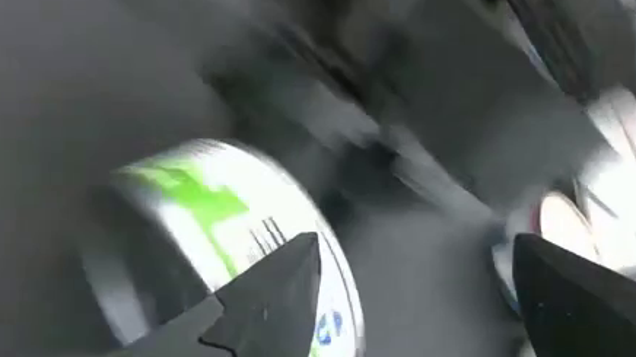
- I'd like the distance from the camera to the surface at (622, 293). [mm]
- 69 millimetres
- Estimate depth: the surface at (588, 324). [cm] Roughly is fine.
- 7 centimetres
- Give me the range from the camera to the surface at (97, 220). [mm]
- 166 millimetres
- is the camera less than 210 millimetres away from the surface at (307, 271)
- yes
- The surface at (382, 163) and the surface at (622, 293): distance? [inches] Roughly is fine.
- 5 inches
